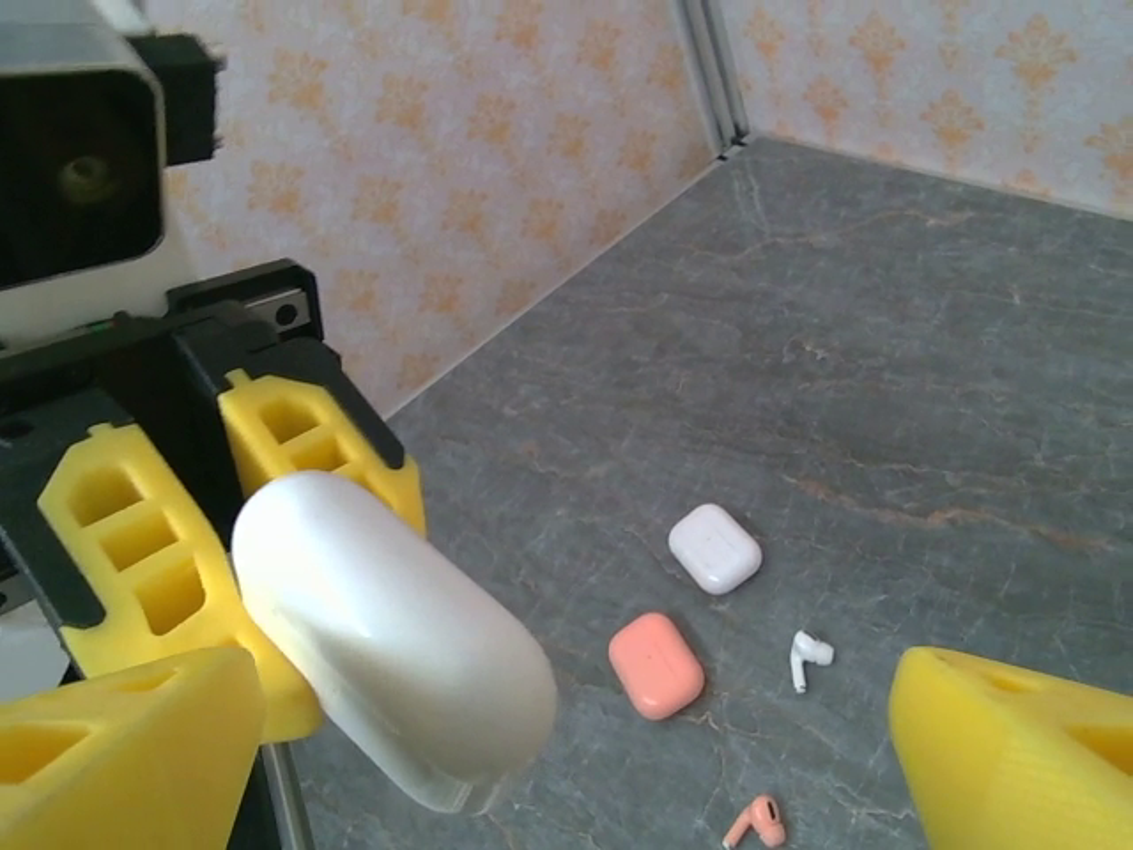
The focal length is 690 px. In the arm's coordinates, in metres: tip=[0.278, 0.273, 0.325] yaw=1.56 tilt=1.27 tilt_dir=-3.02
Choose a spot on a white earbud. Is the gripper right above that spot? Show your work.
White earbud: pixel (802, 649)
Spot straight below the gripper: below the image
Error right in the image ≈ 0.013 m
Error up in the image ≈ 0.141 m
Image right, in the arm's axes = (cos(yaw), sin(yaw)) = (cos(1.56), sin(1.56)) = (0.011, 1.000)
Image up, in the arm's axes = (-sin(yaw), cos(yaw)) = (-1.000, 0.011)
Move = error right * image right + error up * image up = 0.013 * (0.011, 1.000) + 0.141 * (-1.000, 0.011) = (-0.141, 0.015) m
Goal = tip + move = (0.278, 0.273) + (-0.141, 0.015) = (0.137, 0.288) m
Distance to move = sqrt((-0.141)^2 + 0.015^2) = 0.142 m
Lined up (within 0.02 m)? 0.142 >= 0.02, so no
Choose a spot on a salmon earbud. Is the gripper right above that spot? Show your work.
Salmon earbud: pixel (758, 822)
Spot straight below the gripper: below the image
Error right in the image ≈ -0.027 m
Error up in the image ≈ 0.060 m
Image right, in the arm's axes = (cos(yaw), sin(yaw)) = (cos(1.56), sin(1.56)) = (0.011, 1.000)
Image up, in the arm's axes = (-sin(yaw), cos(yaw)) = (-1.000, 0.011)
Move = error right * image right + error up * image up = -0.027 * (0.011, 1.000) + 0.060 * (-1.000, 0.011) = (-0.060, -0.026) m
Goal = tip + move = (0.278, 0.273) + (-0.060, -0.026) = (0.218, 0.247) m
Distance to move = sqrt((-0.060)^2 + (-0.026)^2) = 0.065 m
Lined up (within 0.02 m)? 0.065 >= 0.02, so no
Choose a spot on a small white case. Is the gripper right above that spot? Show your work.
Small white case: pixel (716, 548)
Spot straight below the gripper: below the image
Error right in the image ≈ -0.022 m
Error up in the image ≈ 0.212 m
Image right, in the arm's axes = (cos(yaw), sin(yaw)) = (cos(1.56), sin(1.56)) = (0.011, 1.000)
Image up, in the arm's axes = (-sin(yaw), cos(yaw)) = (-1.000, 0.011)
Move = error right * image right + error up * image up = -0.022 * (0.011, 1.000) + 0.212 * (-1.000, 0.011) = (-0.212, -0.020) m
Goal = tip + move = (0.278, 0.273) + (-0.212, -0.020) = (0.066, 0.253) m
Distance to move = sqrt((-0.212)^2 + (-0.020)^2) = 0.213 m
Lined up (within 0.02 m)? 0.213 >= 0.02, so no
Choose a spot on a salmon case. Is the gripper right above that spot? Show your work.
Salmon case: pixel (655, 664)
Spot straight below the gripper: below the image
Error right in the image ≈ -0.070 m
Error up in the image ≈ 0.145 m
Image right, in the arm's axes = (cos(yaw), sin(yaw)) = (cos(1.56), sin(1.56)) = (0.011, 1.000)
Image up, in the arm's axes = (-sin(yaw), cos(yaw)) = (-1.000, 0.011)
Move = error right * image right + error up * image up = -0.070 * (0.011, 1.000) + 0.145 * (-1.000, 0.011) = (-0.146, -0.068) m
Goal = tip + move = (0.278, 0.273) + (-0.146, -0.068) = (0.132, 0.205) m
Distance to move = sqrt((-0.146)^2 + (-0.068)^2) = 0.161 m
Lined up (within 0.02 m)? 0.161 >= 0.02, so no
